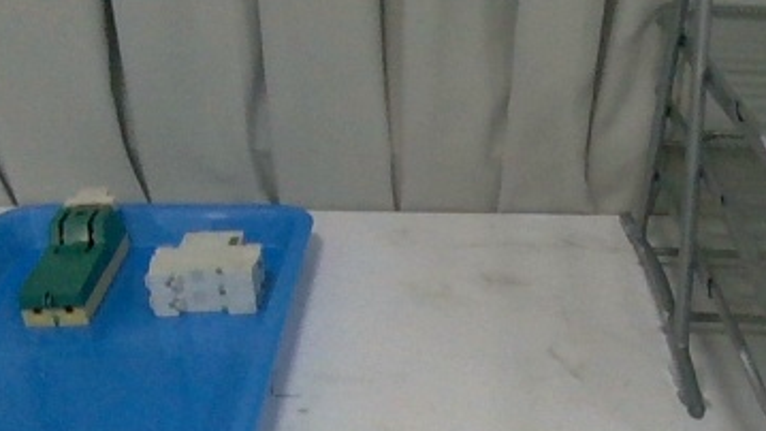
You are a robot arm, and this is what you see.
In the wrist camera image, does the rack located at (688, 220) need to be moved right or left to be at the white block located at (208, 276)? Left
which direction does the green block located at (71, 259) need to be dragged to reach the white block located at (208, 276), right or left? Right
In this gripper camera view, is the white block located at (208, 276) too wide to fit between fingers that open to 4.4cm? Yes
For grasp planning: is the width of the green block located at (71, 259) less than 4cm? No
